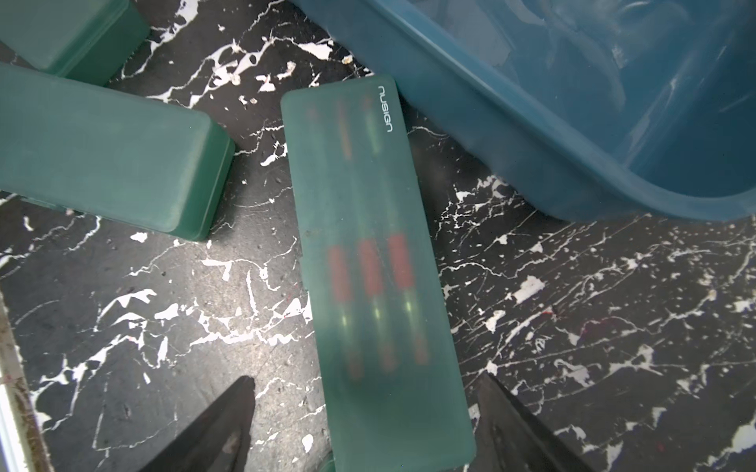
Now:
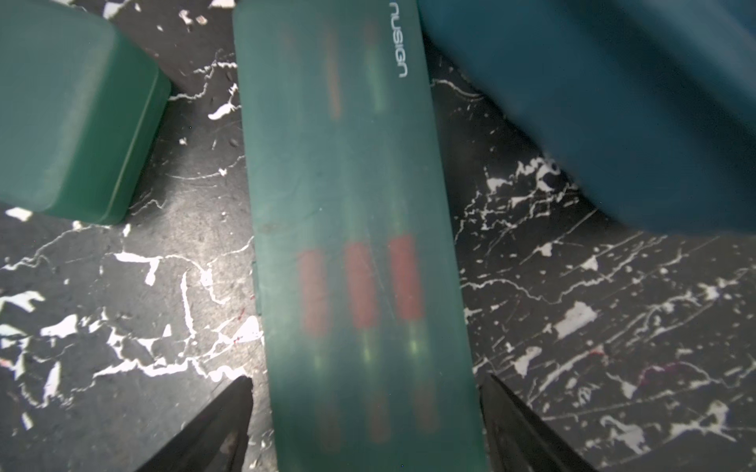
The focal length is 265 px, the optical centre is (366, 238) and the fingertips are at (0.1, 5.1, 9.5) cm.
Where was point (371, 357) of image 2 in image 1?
[380, 314]
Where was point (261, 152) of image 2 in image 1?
[303, 185]
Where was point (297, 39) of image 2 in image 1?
[320, 113]
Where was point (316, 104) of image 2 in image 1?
[334, 152]
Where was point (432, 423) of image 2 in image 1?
[424, 357]
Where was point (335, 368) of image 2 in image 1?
[356, 322]
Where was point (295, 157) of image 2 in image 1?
[324, 187]
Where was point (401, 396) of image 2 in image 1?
[401, 338]
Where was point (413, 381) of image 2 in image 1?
[409, 329]
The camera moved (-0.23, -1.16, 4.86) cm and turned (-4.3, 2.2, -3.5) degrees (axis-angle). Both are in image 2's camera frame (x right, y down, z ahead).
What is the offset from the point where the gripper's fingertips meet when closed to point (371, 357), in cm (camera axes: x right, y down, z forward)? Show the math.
Same point in image 1: (380, 314)
Lens distortion: small
Without the rotation = (380, 314) rotated by (4.3, -2.2, 3.5) degrees = (366, 293)
Disparity in y = 293 − 357 = -64 px
Pixels from centre = 293 − 238 = 55 px
Depth = (focal length × move down − pixels from centre × move ahead) / disparity = (265 × (-1.16) − 55 × 4.86) / (-64) = (-307.4 − 267.3) / (-64) = -574.7 / (-64) = 9.0 cm
Right of the camera ≈ 0.2 cm
Down from the camera ≈ 3.8 cm
Offset = (right, down, depth) − fingertips = (0.2, 3.8, 9.0) − (0.1, 5.1, 9.5) = (0.1, -1.3, -0.5) cm
Between the fingers? maybe
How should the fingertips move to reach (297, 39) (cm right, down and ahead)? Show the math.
Same point in image 1: (320, 113)
Lens distortion: small
Without the rotation = (320, 113) rotated by (4.3, -2.2, 3.5) degrees = (316, 84)
Disparity in y = 84 − 39 = 45 px
Pixels from centre = 84 − 238 = -154 px
Depth = (focal length × move down − pixels from centre × move ahead) / disparity = (265 × (-1.16) − (-154) × 4.86) / 45 = (-307.4 − (-748.44)) / 45 = 441.04 / 45 = 9.8 cm
Right of the camera ≈ -2.5 cm
Down from the camera ≈ -6.9 cm
Offset = (right, down, depth) − fingertips = (-2.5, -6.9, 9.8) − (0.1, 5.1, 9.5) = (-2.6, -12.0, 0.3) cm
Between the fingers? no
